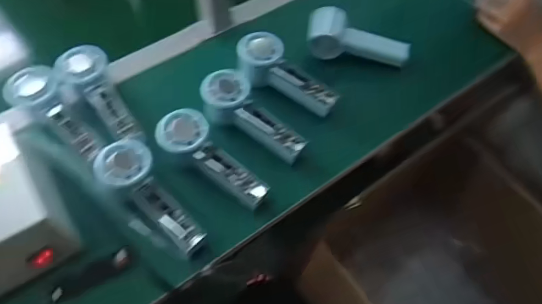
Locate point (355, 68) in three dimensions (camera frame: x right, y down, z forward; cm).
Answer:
(14.0, -13.8, 66.9)

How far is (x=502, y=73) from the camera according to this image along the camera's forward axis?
64.5 centimetres

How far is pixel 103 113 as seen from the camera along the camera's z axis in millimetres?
517

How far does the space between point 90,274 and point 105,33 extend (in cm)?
69.1

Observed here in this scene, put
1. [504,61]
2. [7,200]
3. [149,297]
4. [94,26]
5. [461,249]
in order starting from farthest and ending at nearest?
[94,26]
[461,249]
[504,61]
[149,297]
[7,200]

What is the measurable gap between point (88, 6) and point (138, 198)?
25.84 inches

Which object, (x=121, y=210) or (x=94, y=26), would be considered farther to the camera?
(x=94, y=26)

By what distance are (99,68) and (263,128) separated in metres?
0.228

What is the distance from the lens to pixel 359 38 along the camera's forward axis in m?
0.651

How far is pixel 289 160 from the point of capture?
504 millimetres

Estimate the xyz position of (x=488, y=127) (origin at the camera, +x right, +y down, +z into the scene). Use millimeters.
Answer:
(426, -48, 794)

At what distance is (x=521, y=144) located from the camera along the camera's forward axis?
32.85 inches

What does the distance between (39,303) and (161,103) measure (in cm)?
32.3

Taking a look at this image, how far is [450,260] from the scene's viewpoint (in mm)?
830

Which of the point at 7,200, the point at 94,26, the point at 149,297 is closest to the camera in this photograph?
the point at 7,200

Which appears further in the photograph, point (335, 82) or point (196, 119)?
point (335, 82)

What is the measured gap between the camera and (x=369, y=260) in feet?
3.216

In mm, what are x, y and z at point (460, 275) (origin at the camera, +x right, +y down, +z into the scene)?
(389, 253, 830)

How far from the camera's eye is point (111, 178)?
448 millimetres

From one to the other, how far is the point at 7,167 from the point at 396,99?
512mm

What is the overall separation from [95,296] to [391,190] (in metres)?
0.673

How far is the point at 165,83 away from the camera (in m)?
0.627

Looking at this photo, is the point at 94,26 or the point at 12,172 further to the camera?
the point at 94,26
